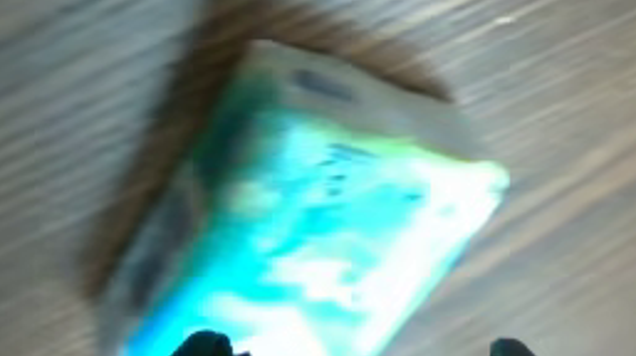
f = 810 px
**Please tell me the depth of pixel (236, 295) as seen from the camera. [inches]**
6.0 in

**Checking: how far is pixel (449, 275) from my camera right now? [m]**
0.208 m

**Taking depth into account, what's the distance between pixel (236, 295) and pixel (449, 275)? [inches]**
2.9 in

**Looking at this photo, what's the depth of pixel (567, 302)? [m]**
0.232 m

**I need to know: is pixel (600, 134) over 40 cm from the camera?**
nope

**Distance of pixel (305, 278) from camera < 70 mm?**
nope

